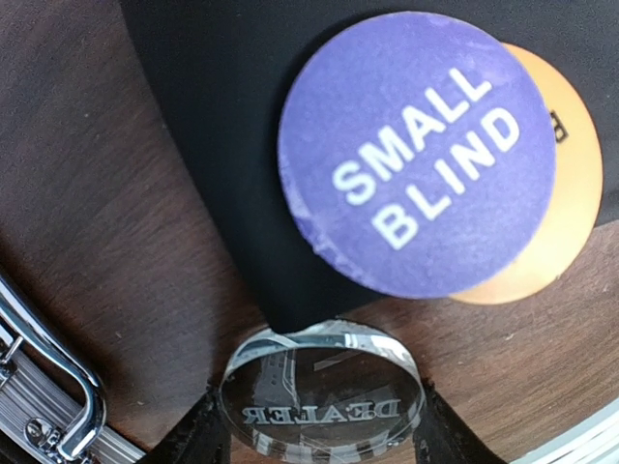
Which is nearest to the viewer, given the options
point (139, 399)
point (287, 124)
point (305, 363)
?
point (287, 124)

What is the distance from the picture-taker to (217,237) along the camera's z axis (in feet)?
0.232

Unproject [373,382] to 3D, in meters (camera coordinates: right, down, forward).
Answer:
(0.014, 0.035, 0.074)

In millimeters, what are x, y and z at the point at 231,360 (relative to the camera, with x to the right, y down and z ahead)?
(-24, 32, 82)

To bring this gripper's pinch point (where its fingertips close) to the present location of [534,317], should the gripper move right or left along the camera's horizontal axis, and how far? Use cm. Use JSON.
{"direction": "right", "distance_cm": 6.3}

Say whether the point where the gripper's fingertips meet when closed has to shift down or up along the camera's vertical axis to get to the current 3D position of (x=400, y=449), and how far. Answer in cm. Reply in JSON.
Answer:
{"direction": "down", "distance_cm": 2.8}

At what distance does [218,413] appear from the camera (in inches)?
3.03

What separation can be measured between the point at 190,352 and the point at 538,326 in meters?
0.105

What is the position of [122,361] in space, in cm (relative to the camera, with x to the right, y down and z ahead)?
(-6.5, 3.9, 8.9)

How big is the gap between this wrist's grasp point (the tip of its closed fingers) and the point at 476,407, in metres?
0.056

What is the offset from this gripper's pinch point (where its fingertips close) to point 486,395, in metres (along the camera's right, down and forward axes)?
(0.057, 0.002, 0.001)

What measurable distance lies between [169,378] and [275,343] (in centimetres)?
4.5

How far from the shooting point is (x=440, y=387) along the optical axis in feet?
0.299

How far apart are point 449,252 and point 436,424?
4.9 centimetres

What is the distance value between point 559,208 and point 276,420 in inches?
3.26

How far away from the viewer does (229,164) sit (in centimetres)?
5.6

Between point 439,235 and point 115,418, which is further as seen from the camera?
point 115,418

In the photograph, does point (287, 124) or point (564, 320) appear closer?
point (287, 124)

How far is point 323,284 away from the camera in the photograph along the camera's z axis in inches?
2.46

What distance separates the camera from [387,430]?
77 mm

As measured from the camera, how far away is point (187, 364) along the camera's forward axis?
88 millimetres

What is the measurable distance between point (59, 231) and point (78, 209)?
1.2 cm

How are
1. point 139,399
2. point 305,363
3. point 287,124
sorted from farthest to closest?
point 139,399, point 305,363, point 287,124

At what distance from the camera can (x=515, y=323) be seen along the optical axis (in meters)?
0.081

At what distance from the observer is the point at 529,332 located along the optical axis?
3.27 inches

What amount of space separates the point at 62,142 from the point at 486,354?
0.131 m

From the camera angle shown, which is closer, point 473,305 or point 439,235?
point 439,235
